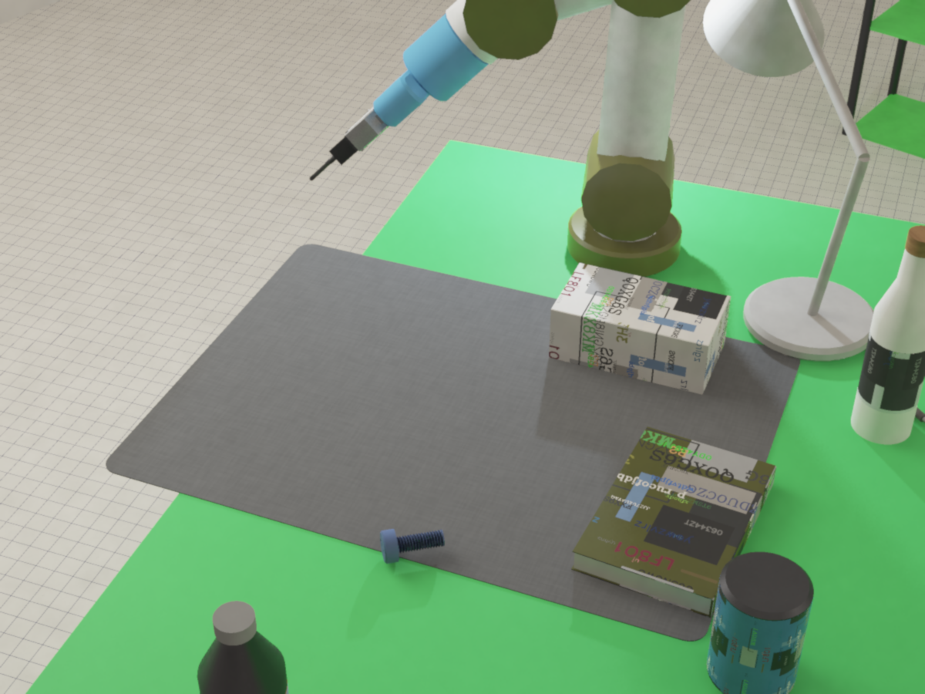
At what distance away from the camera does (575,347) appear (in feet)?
4.967

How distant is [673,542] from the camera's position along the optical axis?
1279 mm

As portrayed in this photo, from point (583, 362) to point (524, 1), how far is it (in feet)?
1.291

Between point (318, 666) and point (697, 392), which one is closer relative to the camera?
point (318, 666)

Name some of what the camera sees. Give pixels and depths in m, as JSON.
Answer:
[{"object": "book", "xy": [674, 520], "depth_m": 1.302}, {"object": "bottle", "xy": [895, 353], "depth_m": 1.358}]

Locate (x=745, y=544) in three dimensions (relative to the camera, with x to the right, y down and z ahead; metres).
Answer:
(0.262, 0.182, 1.312)

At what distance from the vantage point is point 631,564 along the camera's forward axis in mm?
1257

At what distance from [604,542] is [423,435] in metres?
0.244

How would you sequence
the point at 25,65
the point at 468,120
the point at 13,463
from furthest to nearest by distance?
the point at 25,65, the point at 468,120, the point at 13,463

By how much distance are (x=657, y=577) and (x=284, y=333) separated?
0.540m

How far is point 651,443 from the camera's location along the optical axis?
1.388m

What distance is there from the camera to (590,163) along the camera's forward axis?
163.2 cm

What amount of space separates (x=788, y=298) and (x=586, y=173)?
272 mm

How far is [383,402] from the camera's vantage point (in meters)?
1.476

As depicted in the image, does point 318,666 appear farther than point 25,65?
No

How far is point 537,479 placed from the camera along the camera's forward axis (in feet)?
4.532

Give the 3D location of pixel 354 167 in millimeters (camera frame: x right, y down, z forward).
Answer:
(-236, -394, 3115)

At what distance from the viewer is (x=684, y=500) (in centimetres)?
132.4
